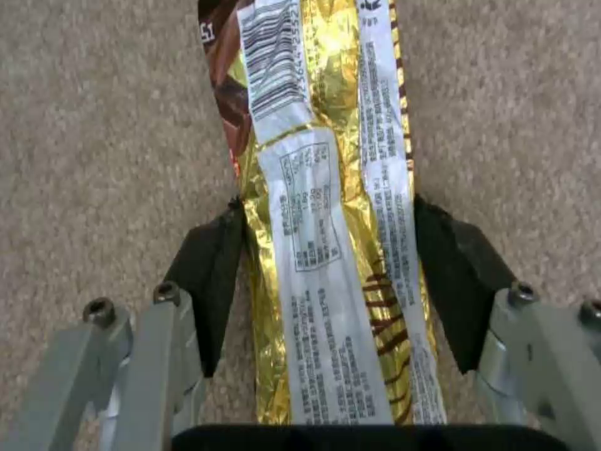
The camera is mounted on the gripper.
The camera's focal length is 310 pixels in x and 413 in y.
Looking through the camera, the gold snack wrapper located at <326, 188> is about 4.2in away.
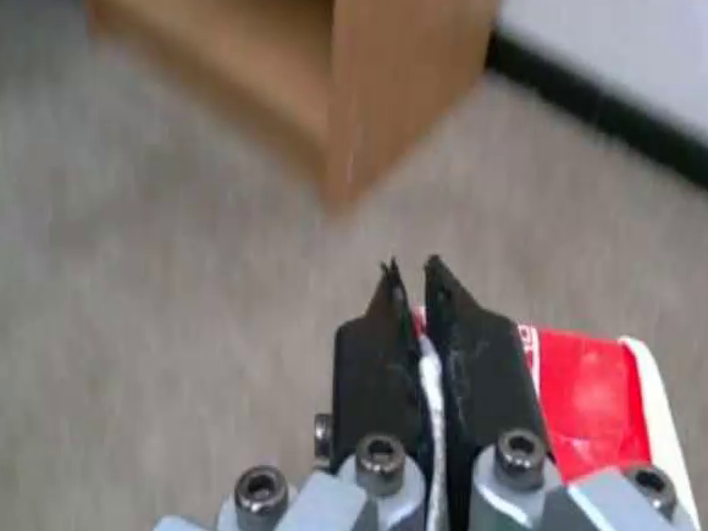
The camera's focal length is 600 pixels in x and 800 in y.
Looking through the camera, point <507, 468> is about 3.5in away.
